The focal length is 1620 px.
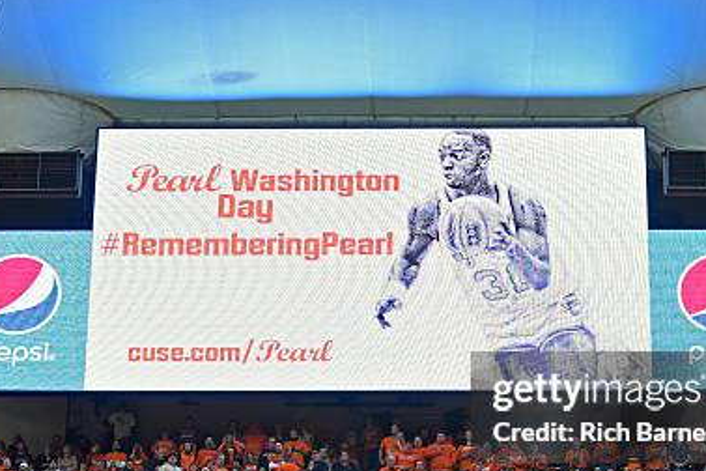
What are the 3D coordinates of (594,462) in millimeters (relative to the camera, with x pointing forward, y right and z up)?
(27258, 4101, -3846)

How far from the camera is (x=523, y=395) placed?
27783 millimetres

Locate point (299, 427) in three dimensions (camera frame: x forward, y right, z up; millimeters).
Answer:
(29986, -991, -3562)

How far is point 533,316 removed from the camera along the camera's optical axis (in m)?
28.3

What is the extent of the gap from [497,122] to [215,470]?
8.90 m

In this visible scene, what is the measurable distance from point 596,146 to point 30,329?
1071 centimetres

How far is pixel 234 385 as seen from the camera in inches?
1120

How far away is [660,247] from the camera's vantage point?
28971 mm

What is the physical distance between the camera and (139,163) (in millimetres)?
29617

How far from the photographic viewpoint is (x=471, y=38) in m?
29.2

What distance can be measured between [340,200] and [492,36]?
4.03 metres

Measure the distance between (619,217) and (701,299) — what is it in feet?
6.73

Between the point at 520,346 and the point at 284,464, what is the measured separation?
462 centimetres

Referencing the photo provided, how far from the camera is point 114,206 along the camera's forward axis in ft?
96.4

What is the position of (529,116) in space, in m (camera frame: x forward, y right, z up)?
(31.23, 3.41, 2.29)

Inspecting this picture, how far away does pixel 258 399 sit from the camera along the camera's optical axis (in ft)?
93.9

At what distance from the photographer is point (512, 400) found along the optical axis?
92.3 ft

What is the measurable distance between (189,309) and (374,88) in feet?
18.1
